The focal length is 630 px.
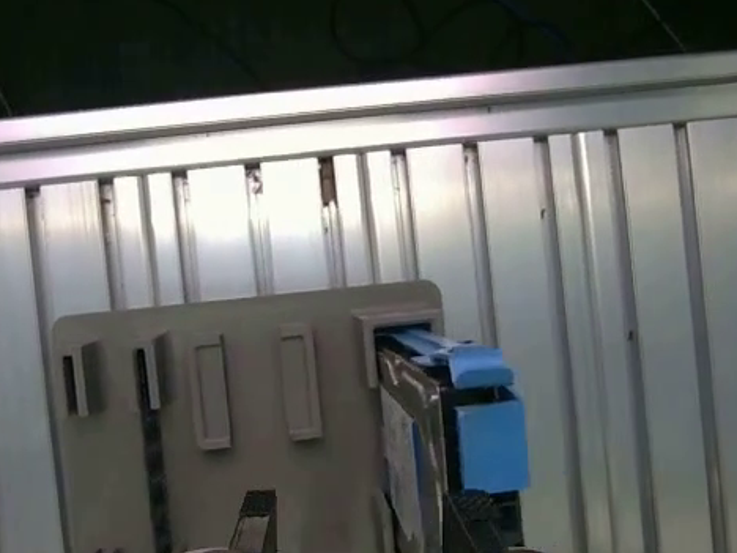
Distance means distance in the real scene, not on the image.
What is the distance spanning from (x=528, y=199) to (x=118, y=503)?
0.276 meters

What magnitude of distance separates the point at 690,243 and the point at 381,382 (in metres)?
0.199

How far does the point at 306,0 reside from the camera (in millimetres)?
1136

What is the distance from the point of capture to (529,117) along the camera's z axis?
0.352 meters

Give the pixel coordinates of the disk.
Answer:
(403, 473)

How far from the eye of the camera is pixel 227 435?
319 millimetres

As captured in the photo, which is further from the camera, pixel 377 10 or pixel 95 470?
pixel 377 10

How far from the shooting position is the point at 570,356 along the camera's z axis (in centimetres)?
35.6

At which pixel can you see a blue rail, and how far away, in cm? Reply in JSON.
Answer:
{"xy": [493, 437], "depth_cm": 18.6}

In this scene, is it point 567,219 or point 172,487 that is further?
point 567,219

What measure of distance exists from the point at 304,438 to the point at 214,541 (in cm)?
7.5

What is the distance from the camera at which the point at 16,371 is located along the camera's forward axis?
32.3 cm

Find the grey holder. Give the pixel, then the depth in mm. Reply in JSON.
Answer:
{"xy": [232, 311], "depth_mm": 327}

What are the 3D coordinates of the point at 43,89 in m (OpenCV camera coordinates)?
(-0.595, -0.343, 1.097)

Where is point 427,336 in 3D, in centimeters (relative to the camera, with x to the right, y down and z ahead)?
(2.5, 2.6, 27.2)

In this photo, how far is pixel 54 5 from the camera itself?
43.19 inches

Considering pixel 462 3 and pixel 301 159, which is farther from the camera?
pixel 462 3

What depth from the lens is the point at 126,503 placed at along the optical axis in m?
0.322

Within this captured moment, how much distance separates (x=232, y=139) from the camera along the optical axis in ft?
1.103

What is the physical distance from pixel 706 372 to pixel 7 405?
0.387 meters
